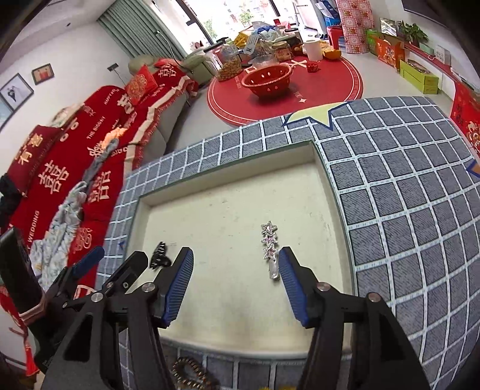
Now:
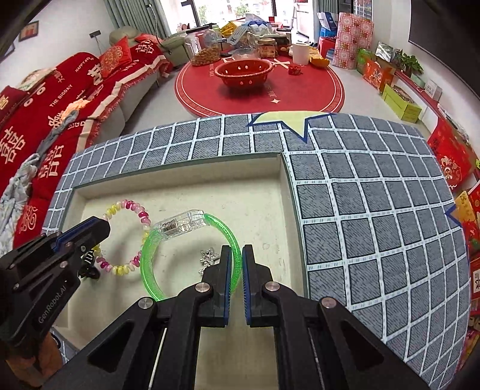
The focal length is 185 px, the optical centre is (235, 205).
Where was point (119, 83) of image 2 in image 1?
[152, 108]
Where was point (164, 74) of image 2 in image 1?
[192, 93]
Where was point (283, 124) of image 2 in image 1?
[311, 119]
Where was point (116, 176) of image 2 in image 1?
[178, 181]
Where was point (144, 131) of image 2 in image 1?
[195, 144]
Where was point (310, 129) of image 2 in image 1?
[334, 118]
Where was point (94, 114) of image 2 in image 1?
[135, 139]
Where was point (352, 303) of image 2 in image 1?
[390, 255]
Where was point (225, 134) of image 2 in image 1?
[266, 135]
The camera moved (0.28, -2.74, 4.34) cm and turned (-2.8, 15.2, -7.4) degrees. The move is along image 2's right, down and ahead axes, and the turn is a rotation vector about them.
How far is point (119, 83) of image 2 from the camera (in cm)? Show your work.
Match in image 1: (152, 108)
Lens distortion: too large to triangulate
Depth by eye ≈ 92.1 cm
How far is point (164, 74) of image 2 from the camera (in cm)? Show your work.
Match in image 1: (192, 93)
Lens distortion: too large to triangulate
Depth by eye ≈ 157.4 cm
